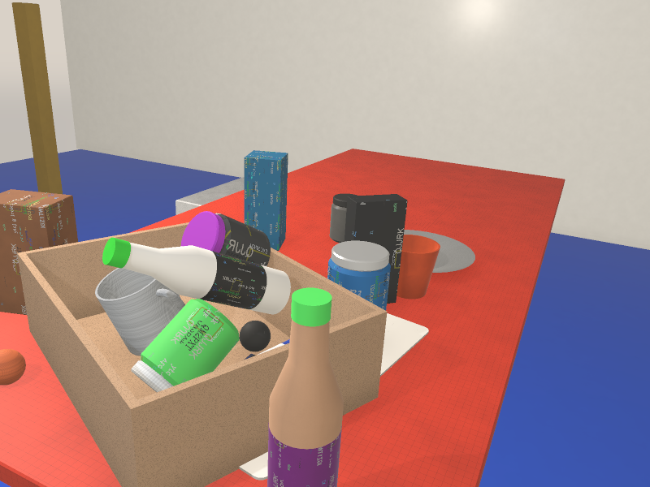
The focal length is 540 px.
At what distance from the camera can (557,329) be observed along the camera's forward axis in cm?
259.4

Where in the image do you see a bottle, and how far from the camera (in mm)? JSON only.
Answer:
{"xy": [306, 401], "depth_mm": 405}

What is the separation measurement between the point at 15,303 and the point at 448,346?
64.4 centimetres

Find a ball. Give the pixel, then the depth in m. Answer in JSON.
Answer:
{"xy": [254, 336], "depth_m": 0.716}

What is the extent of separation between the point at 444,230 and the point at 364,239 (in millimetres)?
499

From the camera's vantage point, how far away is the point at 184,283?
0.607 m

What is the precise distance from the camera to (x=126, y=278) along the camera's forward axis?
2.417ft

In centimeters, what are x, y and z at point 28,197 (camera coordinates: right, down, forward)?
(-42.9, -6.6, 77.6)

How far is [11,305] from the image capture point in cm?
80.1

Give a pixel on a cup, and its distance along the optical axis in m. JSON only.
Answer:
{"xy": [416, 265], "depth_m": 0.892}

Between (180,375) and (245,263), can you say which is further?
(245,263)

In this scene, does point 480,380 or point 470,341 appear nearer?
point 480,380

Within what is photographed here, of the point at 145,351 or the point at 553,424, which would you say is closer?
the point at 145,351

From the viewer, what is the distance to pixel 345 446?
1.907ft

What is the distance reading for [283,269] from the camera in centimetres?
75.9

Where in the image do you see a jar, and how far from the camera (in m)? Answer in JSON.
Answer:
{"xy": [187, 346], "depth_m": 0.591}

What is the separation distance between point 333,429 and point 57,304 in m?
0.358

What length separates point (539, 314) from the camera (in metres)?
2.728

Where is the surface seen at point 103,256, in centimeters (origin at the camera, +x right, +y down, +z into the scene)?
(-23.8, 1.4, 57.7)

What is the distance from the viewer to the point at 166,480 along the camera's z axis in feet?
1.594

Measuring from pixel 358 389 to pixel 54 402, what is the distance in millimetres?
353
